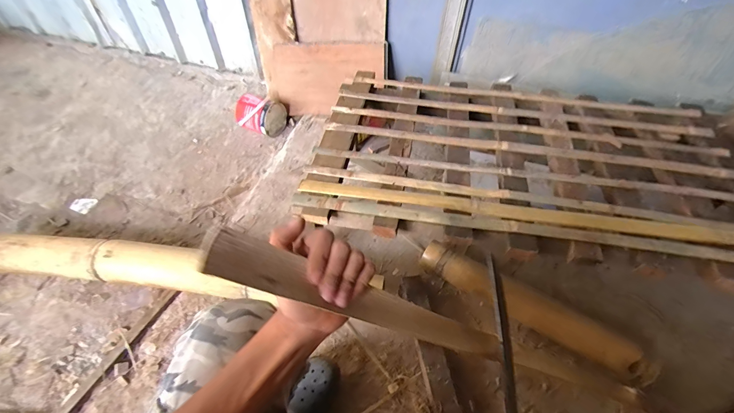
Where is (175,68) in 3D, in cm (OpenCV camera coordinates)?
(-107.4, -77.4, 183.2)

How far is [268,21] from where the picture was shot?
1399mm

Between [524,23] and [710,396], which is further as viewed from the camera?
[524,23]

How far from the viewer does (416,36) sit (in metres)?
1.420

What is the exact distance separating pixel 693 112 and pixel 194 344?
1.365 metres

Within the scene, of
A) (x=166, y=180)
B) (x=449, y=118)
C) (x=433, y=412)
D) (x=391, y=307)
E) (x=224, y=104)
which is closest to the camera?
(x=391, y=307)

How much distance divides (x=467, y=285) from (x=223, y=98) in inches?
59.43

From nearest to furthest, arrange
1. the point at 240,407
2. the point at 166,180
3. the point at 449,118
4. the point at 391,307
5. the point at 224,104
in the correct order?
the point at 240,407 → the point at 391,307 → the point at 449,118 → the point at 166,180 → the point at 224,104

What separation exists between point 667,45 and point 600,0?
0.265m

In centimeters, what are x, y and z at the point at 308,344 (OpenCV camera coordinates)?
(-5.8, 13.7, 32.3)

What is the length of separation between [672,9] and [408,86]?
849 millimetres

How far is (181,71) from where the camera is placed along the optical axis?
1.811 m

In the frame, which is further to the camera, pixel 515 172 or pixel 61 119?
pixel 61 119

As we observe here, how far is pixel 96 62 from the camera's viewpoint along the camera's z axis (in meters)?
1.802

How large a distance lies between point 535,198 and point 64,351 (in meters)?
1.276

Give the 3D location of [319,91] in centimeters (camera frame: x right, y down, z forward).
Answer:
(-21.2, -51.7, 146.6)

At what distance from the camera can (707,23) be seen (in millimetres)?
1013

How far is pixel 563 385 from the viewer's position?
80.0 centimetres

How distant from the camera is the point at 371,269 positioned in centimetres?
32.8

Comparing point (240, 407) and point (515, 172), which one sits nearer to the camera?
point (240, 407)

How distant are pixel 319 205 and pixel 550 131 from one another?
2.146 feet

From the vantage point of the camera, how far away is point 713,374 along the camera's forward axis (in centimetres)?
82.9

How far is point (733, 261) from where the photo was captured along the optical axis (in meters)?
0.653
